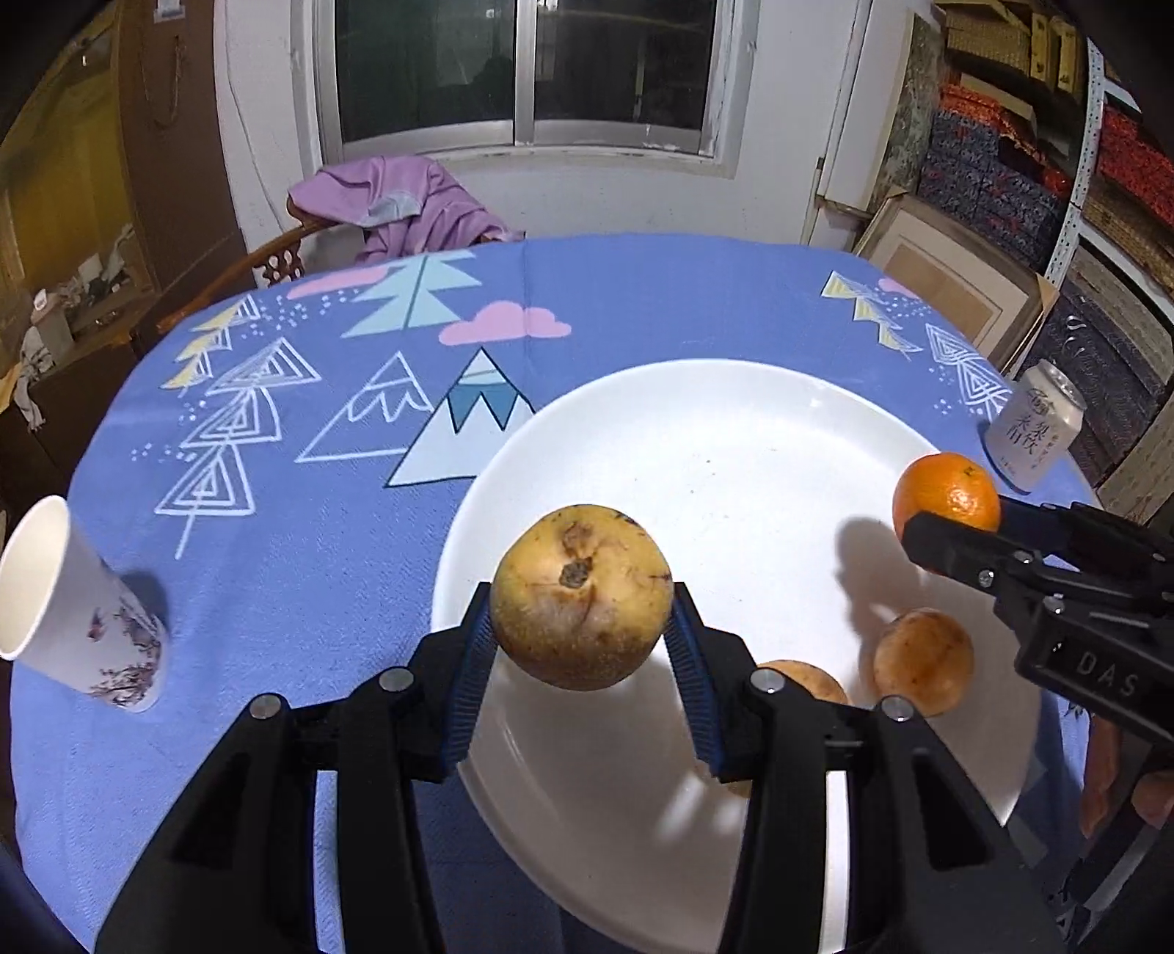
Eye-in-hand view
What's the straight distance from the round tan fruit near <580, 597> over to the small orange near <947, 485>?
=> 13.2 cm
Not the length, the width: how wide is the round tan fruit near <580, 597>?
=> 4.4 cm
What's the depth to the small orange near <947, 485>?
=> 11.9 cm
